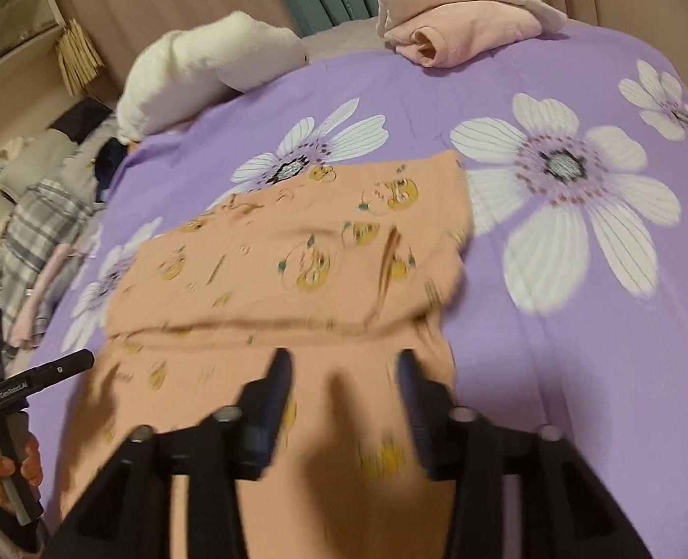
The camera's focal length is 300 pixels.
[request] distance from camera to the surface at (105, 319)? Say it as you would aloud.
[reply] Twenty-eight centimetres.
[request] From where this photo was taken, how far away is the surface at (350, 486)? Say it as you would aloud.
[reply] Twelve centimetres.
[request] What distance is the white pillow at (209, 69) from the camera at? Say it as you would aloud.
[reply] Thirty-eight centimetres.
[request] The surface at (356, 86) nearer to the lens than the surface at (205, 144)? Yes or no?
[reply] Yes.
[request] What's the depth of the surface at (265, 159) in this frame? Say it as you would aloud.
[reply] Thirty-nine centimetres.
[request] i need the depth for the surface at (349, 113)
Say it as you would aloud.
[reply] Thirty-five centimetres.
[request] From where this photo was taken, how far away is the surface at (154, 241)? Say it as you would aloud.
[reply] Thirty-four centimetres.
